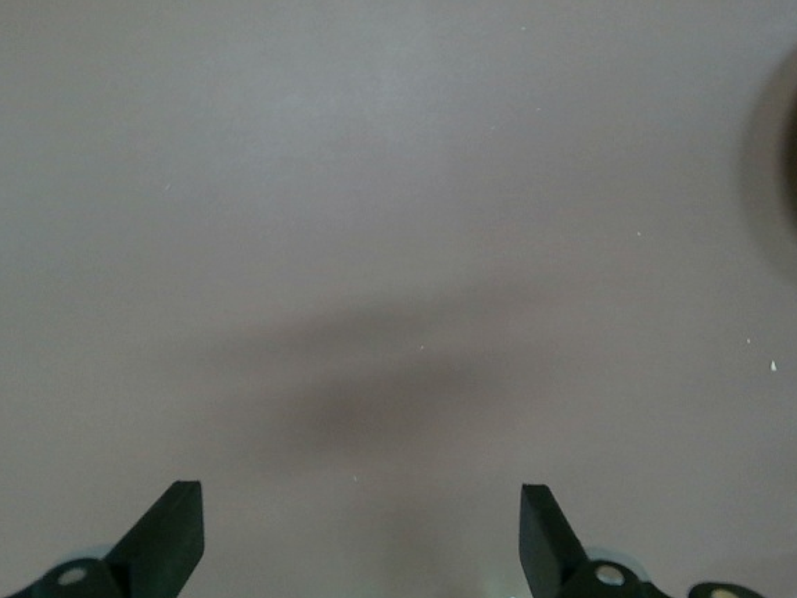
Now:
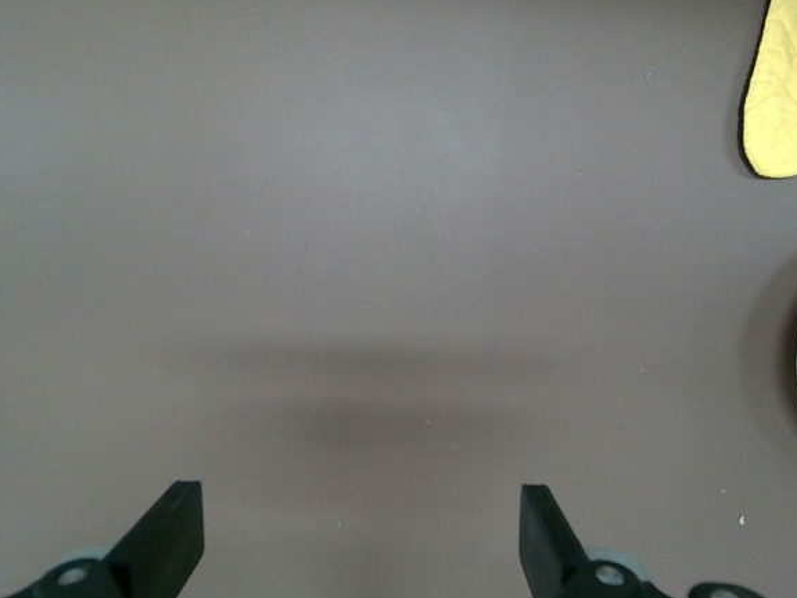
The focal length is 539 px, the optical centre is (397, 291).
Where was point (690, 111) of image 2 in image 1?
out of view
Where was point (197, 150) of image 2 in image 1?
[82, 106]
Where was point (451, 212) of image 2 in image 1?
[390, 108]
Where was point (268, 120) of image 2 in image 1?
[153, 49]
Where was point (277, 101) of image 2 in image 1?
[158, 25]
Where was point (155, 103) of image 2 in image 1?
[15, 60]
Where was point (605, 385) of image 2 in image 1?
[603, 259]
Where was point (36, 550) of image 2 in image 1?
hidden
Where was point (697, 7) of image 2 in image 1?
out of view
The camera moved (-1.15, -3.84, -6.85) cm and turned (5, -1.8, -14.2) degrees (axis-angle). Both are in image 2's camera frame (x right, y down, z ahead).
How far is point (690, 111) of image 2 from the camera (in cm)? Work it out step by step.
Same point in image 1: out of view, so can't triangulate
Estimated depth ≈ 58.3 cm
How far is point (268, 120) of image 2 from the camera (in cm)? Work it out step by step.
Same point in image 1: (153, 49)
Lens distortion: small
Without the rotation = (153, 49) rotated by (-5, 1.8, 14.2) degrees = (239, 58)
Shift in y = 58 - 120 = -62 px
Pixels from centre = 58 - 291 = -233 px
Depth = (focal length × move down - pixels from centre × move ahead) / shift = (539 × (-3.84) - (-233) × (-6.85)) / (-62) = (-2069.76 - 1596.05) / (-62) = -3665.81 / (-62) = 59.1 cm
